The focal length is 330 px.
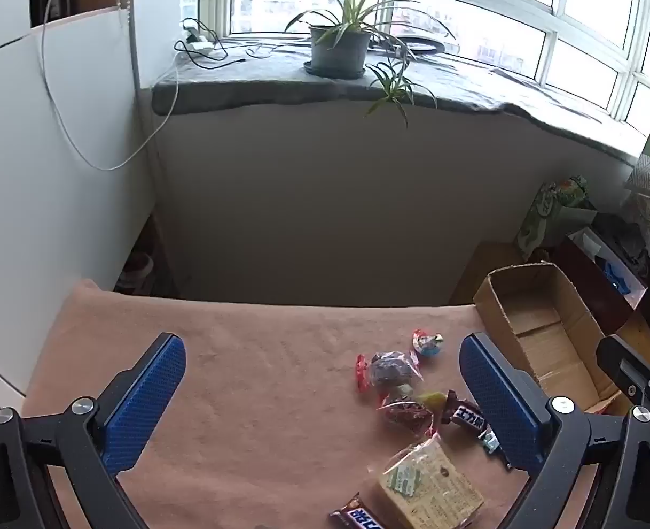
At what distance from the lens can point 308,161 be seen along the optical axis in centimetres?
74.8

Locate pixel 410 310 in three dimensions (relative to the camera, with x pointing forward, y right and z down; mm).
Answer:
(465, 124, 68)

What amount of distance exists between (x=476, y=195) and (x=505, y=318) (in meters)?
0.562

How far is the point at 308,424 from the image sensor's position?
1.115 ft

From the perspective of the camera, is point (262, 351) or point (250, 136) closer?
point (262, 351)

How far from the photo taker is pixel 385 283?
1091 mm

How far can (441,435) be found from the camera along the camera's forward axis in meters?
0.337

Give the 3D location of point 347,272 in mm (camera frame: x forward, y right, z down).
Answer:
(1039, 71, 26)

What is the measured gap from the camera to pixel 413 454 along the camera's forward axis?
28.7 centimetres

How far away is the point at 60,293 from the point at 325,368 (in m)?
0.429

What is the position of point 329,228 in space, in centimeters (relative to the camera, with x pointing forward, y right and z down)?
(90.2, 1.2, -10.0)

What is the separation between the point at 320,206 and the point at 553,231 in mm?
704

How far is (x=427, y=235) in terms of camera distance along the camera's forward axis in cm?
94.6

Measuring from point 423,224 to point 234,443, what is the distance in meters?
0.777

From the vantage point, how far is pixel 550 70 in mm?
1206

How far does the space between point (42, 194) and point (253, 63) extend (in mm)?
620

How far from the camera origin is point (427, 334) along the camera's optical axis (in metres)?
0.425

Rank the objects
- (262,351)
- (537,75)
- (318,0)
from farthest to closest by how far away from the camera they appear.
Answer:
(537,75) → (318,0) → (262,351)

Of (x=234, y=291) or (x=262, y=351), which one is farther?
(x=234, y=291)

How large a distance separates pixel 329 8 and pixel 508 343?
4.518 ft

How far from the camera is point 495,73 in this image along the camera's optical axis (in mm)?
1162

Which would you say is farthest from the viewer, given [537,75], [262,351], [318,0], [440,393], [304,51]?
[537,75]

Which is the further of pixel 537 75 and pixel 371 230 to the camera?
pixel 537 75
